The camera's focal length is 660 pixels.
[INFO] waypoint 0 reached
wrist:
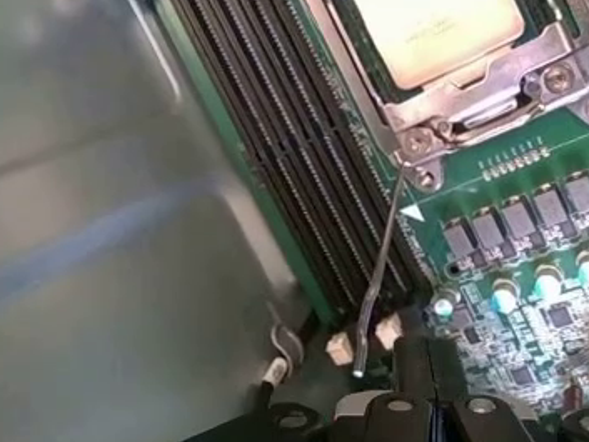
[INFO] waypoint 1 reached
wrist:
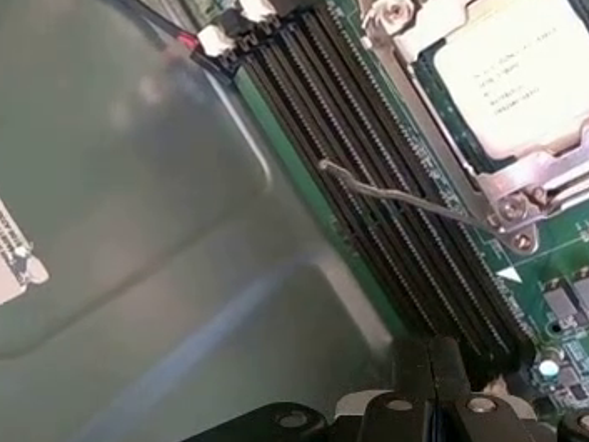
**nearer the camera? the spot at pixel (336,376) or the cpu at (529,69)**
cpu at (529,69)

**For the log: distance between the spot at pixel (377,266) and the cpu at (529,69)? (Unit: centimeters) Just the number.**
9.0

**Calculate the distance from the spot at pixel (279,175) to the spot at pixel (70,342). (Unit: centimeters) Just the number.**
10.2

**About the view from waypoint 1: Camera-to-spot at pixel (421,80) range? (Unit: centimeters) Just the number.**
20.1

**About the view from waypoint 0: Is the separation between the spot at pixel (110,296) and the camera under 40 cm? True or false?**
true

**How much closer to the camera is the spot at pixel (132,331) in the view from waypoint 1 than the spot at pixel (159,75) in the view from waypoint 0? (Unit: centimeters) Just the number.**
5.6

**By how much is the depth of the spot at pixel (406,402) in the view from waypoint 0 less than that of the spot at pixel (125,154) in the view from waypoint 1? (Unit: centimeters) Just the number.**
8.3

